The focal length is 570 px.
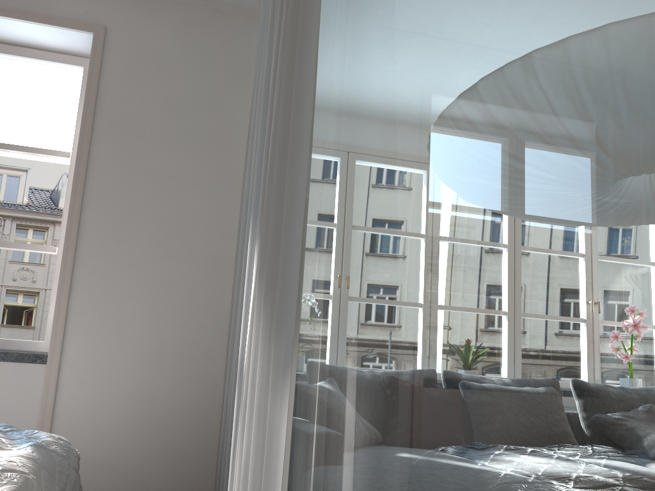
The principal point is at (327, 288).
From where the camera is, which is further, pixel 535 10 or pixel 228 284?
pixel 228 284

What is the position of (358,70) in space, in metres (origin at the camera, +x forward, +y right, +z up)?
(1.15, 0.06, 0.44)

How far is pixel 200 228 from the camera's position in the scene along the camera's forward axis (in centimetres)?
294

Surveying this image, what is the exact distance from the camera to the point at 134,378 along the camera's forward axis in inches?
108

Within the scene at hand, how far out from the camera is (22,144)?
28.6 m

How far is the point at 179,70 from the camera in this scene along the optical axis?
3044mm

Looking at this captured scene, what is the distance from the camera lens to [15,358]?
2644 millimetres

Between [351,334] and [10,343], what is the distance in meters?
2.49

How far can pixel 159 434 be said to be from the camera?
9.00 ft

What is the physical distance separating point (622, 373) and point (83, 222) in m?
2.85

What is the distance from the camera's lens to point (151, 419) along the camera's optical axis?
2744 mm

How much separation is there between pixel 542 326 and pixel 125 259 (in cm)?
266

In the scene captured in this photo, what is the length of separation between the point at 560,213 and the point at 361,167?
65cm

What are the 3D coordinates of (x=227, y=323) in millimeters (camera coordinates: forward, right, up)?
(2896, -513, -180)

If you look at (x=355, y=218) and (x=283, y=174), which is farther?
(x=283, y=174)

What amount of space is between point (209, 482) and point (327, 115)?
2.00 metres

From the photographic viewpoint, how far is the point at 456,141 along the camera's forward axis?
65 centimetres

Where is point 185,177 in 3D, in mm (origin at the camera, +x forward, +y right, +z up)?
(2962, -745, 580)

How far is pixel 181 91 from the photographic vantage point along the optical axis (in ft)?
9.94

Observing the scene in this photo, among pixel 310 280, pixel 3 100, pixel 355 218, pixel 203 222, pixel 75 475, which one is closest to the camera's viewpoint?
pixel 355 218

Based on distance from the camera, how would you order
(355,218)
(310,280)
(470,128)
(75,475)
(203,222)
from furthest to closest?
(203,222)
(75,475)
(310,280)
(355,218)
(470,128)

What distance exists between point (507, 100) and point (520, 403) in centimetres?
28

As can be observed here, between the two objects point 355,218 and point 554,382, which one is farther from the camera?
point 355,218
